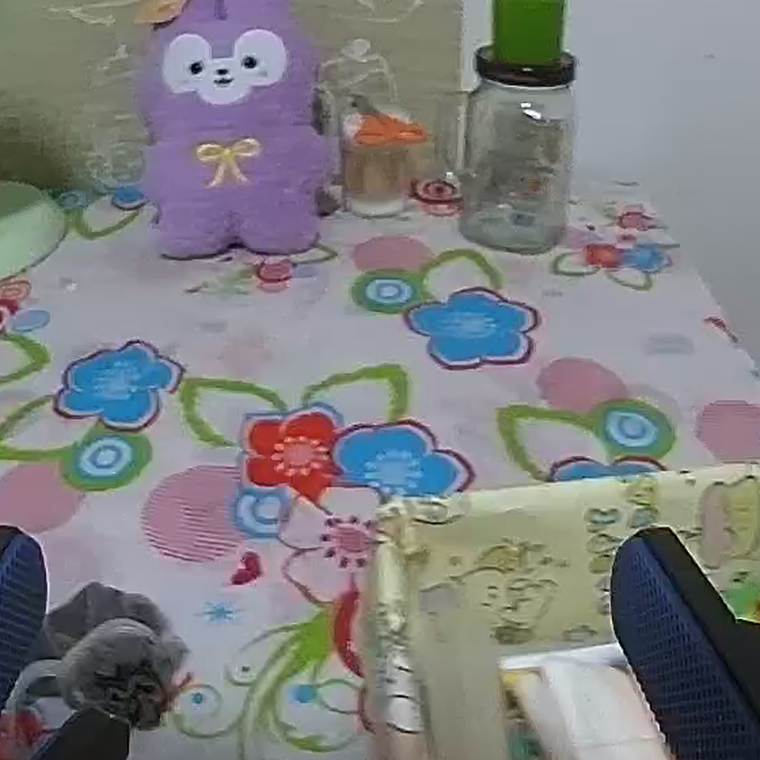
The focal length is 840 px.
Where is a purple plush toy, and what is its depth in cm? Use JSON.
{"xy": [225, 140], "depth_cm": 57.3}
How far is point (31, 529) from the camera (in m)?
0.378
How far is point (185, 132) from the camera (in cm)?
57.8
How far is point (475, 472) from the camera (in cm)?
40.6
